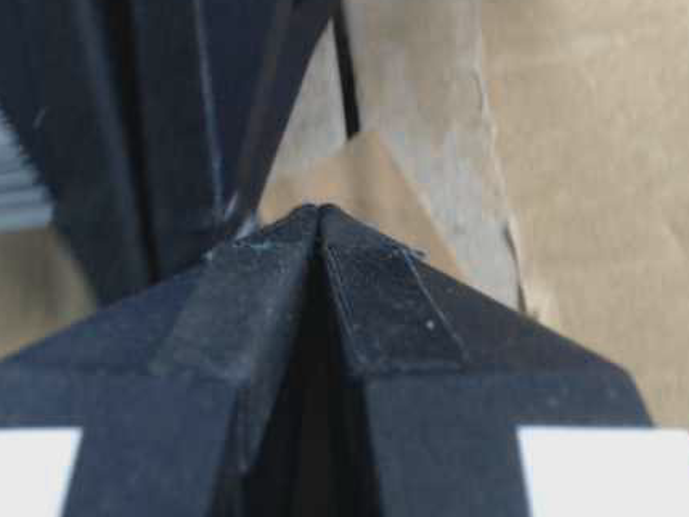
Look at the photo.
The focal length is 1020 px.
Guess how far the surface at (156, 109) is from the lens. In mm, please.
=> Around 109 millimetres.
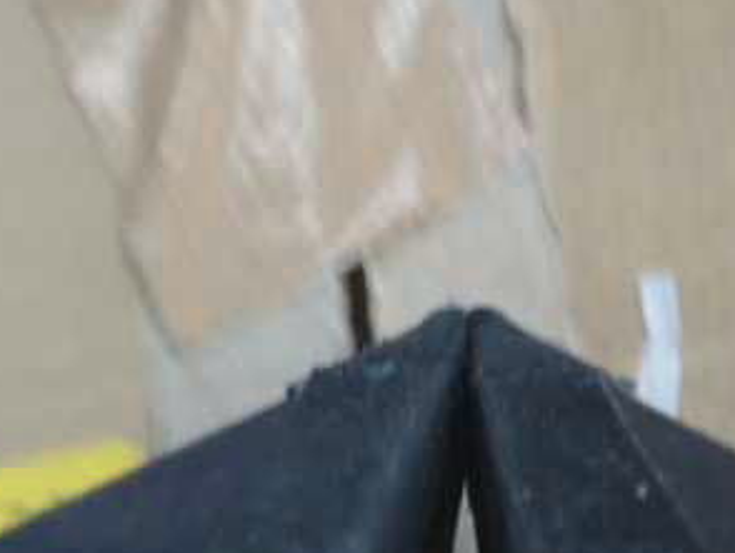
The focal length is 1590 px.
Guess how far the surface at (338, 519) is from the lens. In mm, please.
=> Around 84 millimetres.
